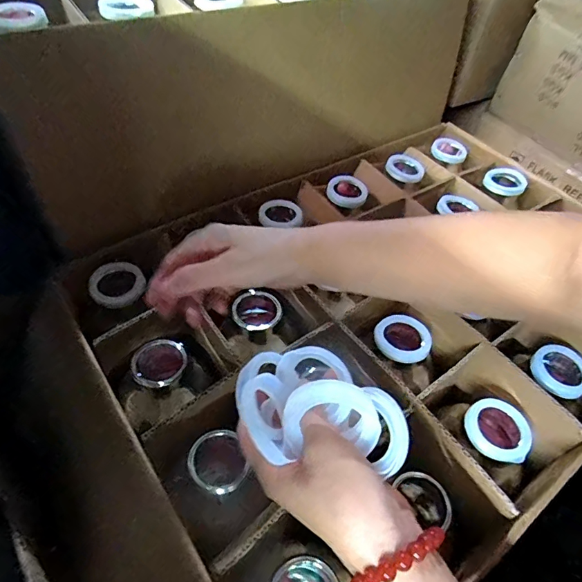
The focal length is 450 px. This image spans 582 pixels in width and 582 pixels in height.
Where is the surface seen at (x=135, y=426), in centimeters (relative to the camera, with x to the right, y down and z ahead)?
(-14.9, 13.0, 43.6)

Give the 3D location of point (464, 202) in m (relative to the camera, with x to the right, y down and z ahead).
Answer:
(0.247, -0.126, 0.645)

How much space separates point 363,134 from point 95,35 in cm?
42.6

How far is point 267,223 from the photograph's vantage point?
1.914ft

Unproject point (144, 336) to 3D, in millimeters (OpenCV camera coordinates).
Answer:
(-155, 49, 478)

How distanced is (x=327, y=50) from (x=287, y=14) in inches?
3.96

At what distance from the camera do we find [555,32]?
0.70 metres

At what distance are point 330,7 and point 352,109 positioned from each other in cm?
16.2

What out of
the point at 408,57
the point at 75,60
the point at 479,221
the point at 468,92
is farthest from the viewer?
the point at 468,92

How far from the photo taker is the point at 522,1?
0.73m

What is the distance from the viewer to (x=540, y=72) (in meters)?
0.73

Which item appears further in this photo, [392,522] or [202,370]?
[202,370]

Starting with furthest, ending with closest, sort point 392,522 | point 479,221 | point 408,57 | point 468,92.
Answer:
1. point 468,92
2. point 408,57
3. point 479,221
4. point 392,522

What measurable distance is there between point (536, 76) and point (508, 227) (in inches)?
21.82

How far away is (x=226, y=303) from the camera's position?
397 millimetres

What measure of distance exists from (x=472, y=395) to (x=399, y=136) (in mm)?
458

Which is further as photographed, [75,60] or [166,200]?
[166,200]

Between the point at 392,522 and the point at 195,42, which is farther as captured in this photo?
the point at 195,42

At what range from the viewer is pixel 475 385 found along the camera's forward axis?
507 mm

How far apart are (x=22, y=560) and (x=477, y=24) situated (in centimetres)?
94.8

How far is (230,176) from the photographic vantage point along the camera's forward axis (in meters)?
0.59

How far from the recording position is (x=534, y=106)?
2.488ft

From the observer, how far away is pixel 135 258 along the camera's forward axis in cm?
50.2
